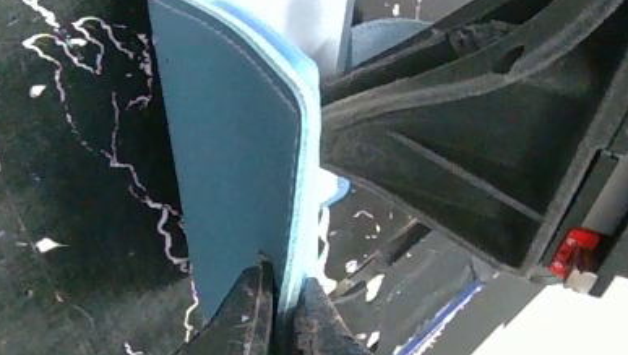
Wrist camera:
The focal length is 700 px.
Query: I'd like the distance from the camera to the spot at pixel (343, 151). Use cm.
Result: 20.8cm
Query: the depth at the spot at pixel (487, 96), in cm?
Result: 17.6cm
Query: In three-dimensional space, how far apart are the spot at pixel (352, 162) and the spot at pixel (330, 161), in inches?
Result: 0.3in
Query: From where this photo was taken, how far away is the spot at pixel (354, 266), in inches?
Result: 11.7in
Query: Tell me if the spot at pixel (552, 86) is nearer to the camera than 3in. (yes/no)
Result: no
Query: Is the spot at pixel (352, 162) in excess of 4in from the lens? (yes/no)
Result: yes
